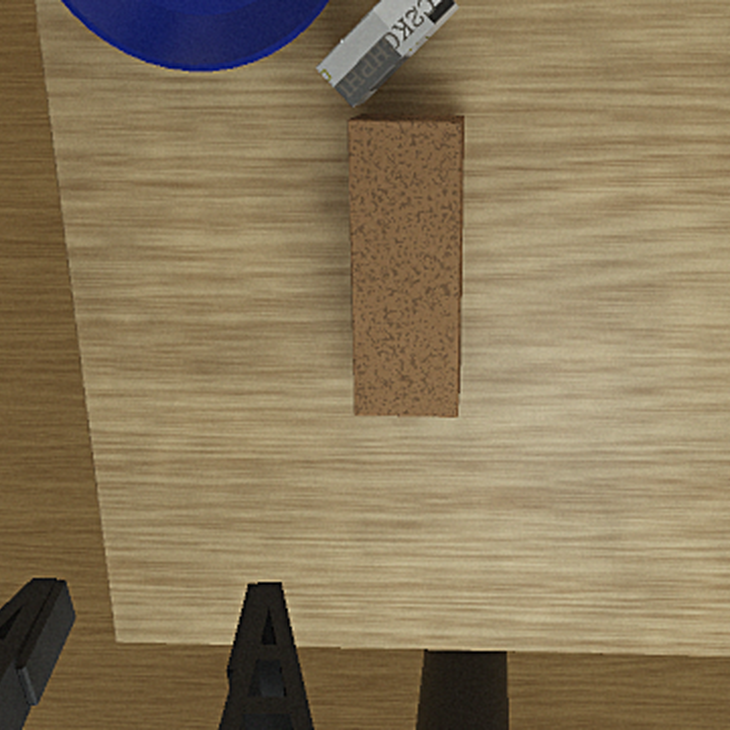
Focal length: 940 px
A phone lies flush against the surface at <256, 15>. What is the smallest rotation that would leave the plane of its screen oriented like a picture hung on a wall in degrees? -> 61°.
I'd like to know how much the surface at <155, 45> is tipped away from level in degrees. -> 31°.
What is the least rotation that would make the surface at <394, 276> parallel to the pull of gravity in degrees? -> 90°.
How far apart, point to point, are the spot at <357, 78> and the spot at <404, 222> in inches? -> 3 in.
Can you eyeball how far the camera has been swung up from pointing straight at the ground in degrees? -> 20°.
